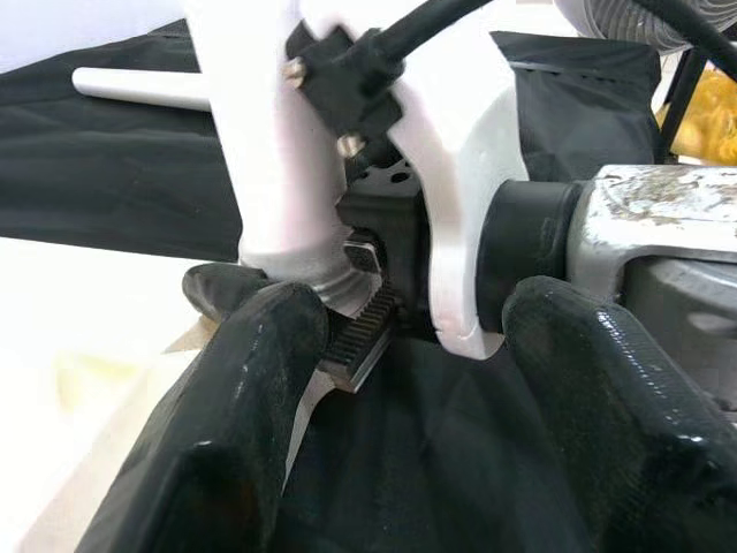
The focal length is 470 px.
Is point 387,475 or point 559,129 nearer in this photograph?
point 387,475

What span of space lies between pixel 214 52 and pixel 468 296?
0.088 m

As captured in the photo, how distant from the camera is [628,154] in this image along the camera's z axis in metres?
0.302

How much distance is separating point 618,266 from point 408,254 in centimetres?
5.0

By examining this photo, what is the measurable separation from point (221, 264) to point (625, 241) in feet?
0.415

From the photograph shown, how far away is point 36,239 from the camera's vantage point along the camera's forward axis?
0.759ft

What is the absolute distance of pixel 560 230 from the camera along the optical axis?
0.108 metres

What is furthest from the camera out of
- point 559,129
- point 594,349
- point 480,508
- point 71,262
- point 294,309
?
point 559,129

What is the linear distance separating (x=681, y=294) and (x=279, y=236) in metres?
0.104

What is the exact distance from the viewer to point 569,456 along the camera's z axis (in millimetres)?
73

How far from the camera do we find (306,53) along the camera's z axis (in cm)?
9.5

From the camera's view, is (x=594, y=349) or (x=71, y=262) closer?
(x=594, y=349)

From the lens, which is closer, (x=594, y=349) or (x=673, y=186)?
(x=594, y=349)

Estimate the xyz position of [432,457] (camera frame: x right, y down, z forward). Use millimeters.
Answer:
(19, 60, 146)

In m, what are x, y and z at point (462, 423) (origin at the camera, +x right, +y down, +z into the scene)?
(0.031, 0.051, 0.154)

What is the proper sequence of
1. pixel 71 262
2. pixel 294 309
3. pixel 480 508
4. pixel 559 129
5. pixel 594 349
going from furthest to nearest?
pixel 559 129 > pixel 71 262 > pixel 480 508 > pixel 294 309 > pixel 594 349

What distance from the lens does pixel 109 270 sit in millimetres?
205

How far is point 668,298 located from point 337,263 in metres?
0.091

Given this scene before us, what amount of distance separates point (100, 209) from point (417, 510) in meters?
0.223

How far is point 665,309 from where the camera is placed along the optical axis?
0.091 metres

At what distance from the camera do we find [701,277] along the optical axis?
0.085m

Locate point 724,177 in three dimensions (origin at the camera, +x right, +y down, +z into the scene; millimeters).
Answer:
(75, -20, 96)

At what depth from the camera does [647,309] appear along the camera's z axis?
9.6cm
